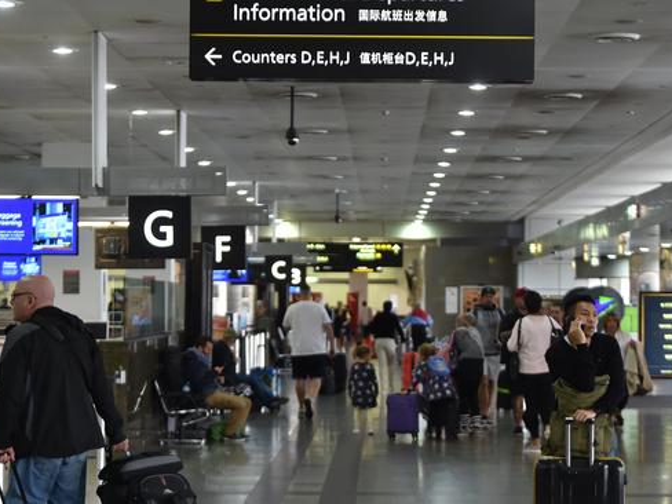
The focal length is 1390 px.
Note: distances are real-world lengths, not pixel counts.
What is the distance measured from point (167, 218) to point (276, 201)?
737 inches

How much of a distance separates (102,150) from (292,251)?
1474cm

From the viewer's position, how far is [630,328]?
30.2 metres

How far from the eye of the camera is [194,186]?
13193 mm

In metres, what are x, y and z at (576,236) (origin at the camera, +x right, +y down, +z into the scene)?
(4.97, -0.33, 28.77)

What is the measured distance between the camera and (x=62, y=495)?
6.93 m

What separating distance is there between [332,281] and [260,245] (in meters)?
41.1

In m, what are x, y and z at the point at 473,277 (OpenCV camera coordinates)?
(4.44, 0.82, 45.05)

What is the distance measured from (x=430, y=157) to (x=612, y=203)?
1012cm

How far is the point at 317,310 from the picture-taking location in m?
19.6

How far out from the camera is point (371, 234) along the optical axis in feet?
142

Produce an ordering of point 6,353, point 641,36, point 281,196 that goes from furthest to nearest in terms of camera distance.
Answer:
1. point 281,196
2. point 641,36
3. point 6,353

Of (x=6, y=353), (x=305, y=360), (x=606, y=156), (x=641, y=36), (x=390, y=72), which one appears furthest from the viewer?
(x=606, y=156)

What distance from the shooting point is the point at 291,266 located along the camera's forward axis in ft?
93.4

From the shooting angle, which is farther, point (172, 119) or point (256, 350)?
point (256, 350)

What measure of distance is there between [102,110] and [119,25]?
1071mm

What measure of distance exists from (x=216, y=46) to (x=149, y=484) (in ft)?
9.92

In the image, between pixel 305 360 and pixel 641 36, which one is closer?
pixel 641 36

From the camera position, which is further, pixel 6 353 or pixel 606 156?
pixel 606 156

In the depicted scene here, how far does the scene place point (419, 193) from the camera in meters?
32.0

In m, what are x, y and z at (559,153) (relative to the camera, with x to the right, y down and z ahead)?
(3.73, -1.64, 23.20)

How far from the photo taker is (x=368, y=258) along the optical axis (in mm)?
38646

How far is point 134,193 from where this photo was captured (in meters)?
13.3
